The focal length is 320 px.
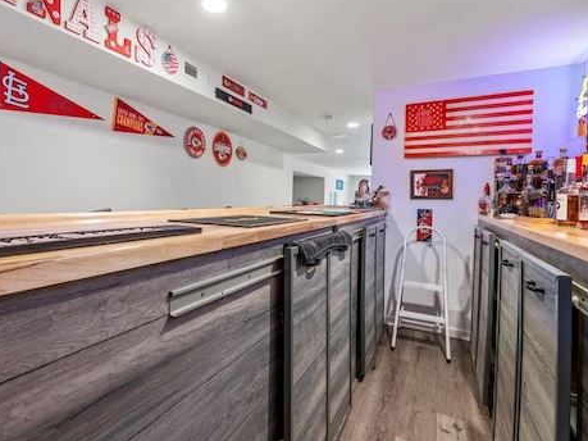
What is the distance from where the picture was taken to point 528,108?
3147 millimetres

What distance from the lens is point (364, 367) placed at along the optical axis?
2317mm

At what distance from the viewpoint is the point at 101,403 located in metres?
0.53

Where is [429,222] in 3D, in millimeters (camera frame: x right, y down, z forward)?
(1358, 7, 3463)

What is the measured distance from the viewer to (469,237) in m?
3.34

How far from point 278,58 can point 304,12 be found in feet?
2.53

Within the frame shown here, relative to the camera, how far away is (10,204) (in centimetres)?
231

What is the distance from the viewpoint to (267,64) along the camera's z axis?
3.06m

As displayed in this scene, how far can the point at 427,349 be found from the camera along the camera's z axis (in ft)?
9.64

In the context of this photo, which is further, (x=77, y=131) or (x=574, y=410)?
(x=77, y=131)

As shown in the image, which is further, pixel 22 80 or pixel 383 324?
pixel 383 324

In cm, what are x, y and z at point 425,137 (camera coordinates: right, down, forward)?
(134, -86, 345)

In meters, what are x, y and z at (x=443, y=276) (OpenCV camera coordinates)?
(1.32, 0.49, 3.09)

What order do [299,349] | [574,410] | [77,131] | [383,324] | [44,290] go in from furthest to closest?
1. [383,324]
2. [77,131]
3. [299,349]
4. [574,410]
5. [44,290]

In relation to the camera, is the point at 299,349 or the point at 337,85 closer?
the point at 299,349

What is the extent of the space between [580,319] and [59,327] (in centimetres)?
114

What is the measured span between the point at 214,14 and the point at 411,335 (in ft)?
10.5

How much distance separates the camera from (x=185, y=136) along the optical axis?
13.1ft

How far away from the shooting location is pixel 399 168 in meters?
3.58

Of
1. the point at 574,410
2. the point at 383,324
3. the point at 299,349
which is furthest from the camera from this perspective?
the point at 383,324

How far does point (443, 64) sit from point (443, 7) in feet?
3.01

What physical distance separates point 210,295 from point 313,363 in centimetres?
70

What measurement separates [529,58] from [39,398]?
12.3 ft
